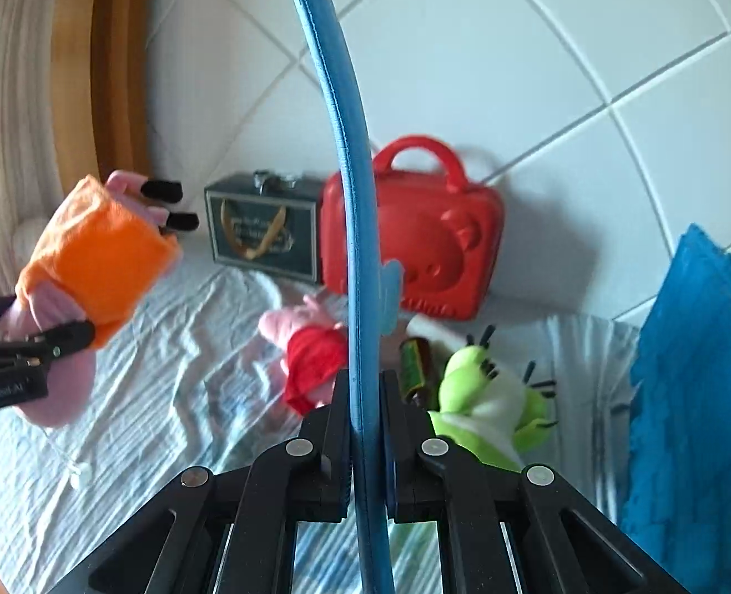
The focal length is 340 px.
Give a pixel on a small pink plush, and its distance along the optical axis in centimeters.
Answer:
(306,345), 45.9 centimeters

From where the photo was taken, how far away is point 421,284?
60.3 centimetres

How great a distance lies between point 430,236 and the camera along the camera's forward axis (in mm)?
553

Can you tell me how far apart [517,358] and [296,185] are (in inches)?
21.95

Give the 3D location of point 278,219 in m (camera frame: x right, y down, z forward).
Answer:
(-0.182, -0.161, 0.687)

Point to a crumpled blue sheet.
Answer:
(717, 411)

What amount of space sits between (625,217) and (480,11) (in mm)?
499

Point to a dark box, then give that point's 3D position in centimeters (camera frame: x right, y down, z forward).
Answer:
[262, 233], at (-22.6, -13.7, 71.8)

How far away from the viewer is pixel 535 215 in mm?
620

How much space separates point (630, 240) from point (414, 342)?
1.697 feet

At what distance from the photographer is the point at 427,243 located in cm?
55.9

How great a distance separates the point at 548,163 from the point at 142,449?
2.739ft

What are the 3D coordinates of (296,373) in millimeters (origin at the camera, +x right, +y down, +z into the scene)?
(-94, 106, 456)

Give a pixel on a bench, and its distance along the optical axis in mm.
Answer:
(162, 400), 442 mm

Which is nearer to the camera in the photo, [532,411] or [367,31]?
[532,411]

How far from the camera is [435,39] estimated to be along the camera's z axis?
0.51m

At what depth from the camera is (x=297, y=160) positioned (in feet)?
2.44

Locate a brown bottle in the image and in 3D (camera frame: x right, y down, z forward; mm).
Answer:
(417, 367), at (81, 109, 519)

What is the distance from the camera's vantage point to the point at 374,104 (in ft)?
2.03

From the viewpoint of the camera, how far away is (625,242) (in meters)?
0.56

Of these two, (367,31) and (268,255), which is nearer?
(367,31)

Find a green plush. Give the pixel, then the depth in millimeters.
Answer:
(489, 406), 378 millimeters
